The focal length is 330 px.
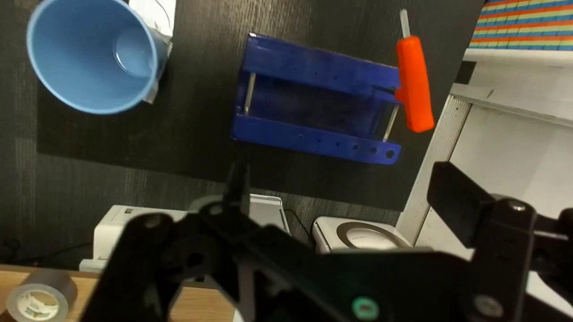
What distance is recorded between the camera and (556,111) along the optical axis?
3.402 feet

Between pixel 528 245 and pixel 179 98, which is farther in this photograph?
pixel 179 98

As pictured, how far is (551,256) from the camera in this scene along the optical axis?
0.114 metres

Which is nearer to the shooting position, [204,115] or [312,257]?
[312,257]

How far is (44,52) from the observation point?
0.257 metres

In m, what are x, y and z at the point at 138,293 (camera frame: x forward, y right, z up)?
(0.076, -0.034, -0.030)

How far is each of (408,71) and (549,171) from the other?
1.171 m

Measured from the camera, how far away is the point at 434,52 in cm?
40.9

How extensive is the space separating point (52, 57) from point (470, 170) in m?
1.577

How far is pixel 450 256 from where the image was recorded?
0.310ft

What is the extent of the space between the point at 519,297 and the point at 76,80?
1.083ft

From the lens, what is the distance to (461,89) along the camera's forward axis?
59.43 inches

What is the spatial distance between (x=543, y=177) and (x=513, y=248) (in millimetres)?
1331

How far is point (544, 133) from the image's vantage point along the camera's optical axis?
45.67 inches

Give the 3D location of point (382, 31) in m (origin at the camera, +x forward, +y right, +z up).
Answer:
(0.394, 0.114, 0.156)

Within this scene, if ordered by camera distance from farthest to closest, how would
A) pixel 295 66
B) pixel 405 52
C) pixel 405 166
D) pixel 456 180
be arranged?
pixel 405 166
pixel 295 66
pixel 405 52
pixel 456 180

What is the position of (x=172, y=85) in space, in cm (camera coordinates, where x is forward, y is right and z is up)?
(39.2, -13.7, 9.2)

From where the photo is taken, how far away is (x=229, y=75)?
1.300ft

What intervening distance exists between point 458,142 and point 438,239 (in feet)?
1.562

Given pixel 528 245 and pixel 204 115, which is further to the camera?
pixel 204 115

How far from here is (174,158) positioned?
0.422 meters

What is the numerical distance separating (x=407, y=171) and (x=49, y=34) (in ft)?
1.464

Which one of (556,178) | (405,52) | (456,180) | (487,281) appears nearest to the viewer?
(487,281)
